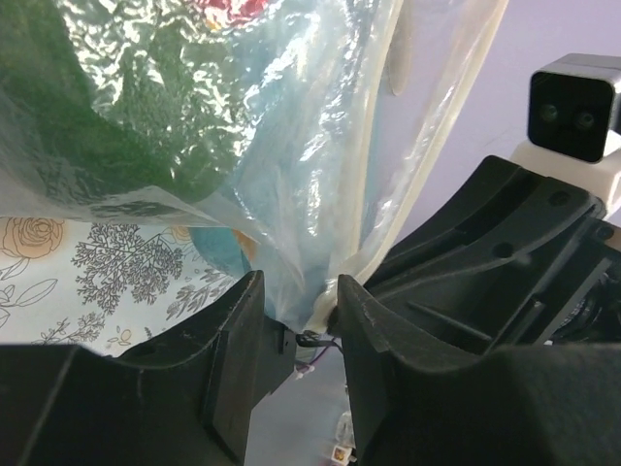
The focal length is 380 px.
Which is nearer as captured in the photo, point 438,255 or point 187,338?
point 187,338

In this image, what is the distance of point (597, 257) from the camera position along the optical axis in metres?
0.166

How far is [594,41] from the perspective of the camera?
1.875 ft

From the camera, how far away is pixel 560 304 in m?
0.171

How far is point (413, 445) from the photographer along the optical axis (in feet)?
0.201

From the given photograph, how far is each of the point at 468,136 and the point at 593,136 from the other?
0.531m

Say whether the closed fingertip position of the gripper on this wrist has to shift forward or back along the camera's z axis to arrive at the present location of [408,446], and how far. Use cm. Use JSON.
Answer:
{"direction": "back", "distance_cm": 8.6}

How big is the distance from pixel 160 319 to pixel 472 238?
208 millimetres

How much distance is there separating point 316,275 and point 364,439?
7.2 cm

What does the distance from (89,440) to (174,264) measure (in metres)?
0.243

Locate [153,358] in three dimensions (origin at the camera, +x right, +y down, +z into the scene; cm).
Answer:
(-2.7, 2.2, 6.8)

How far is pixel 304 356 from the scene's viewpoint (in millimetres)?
537

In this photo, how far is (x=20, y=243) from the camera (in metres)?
0.174

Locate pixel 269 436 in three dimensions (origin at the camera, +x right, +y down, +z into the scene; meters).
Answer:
(-0.042, 0.252, 0.477)

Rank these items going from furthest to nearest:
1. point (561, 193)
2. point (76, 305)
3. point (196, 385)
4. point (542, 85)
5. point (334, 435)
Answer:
1. point (334, 435)
2. point (76, 305)
3. point (542, 85)
4. point (561, 193)
5. point (196, 385)

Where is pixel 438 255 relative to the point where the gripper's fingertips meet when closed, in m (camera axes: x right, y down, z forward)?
(0.064, -0.009, 0.027)

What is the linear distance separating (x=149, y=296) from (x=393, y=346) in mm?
214

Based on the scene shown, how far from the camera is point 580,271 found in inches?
6.68

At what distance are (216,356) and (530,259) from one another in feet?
0.496

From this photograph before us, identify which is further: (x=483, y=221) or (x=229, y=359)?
(x=483, y=221)

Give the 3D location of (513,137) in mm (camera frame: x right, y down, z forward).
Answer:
(356, -168, 637)

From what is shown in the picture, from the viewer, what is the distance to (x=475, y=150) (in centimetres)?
66.4

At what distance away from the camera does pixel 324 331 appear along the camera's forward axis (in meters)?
0.160

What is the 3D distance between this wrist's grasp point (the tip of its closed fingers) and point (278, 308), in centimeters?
2.2

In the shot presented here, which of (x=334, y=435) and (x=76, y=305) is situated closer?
(x=76, y=305)

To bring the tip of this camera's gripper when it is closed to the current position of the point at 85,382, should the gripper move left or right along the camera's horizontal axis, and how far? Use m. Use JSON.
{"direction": "left", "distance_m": 0.019}

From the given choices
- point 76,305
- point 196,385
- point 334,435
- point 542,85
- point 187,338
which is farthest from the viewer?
point 334,435
